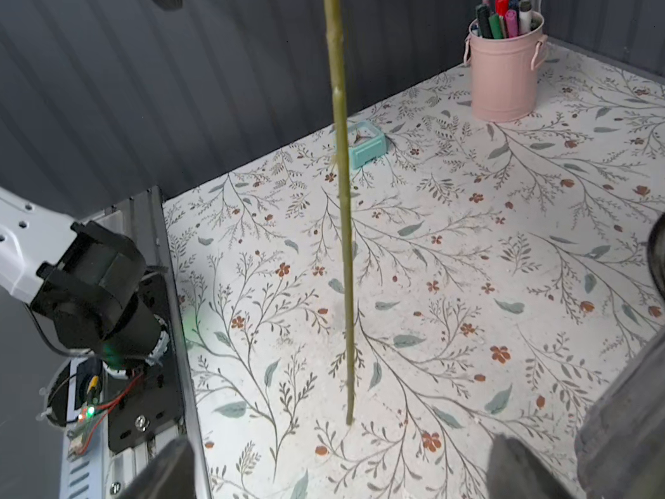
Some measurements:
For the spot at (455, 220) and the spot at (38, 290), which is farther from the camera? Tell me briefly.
Looks like the spot at (455, 220).

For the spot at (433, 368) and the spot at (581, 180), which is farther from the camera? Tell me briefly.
Looks like the spot at (581, 180).

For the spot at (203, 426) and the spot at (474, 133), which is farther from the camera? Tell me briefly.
Looks like the spot at (474, 133).

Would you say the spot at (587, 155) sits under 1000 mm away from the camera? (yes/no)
yes

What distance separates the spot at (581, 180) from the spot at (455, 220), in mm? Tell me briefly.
158 mm

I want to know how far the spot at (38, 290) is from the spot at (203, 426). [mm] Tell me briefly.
Close to 181 mm.

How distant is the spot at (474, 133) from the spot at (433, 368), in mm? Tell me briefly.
roughly 355 mm

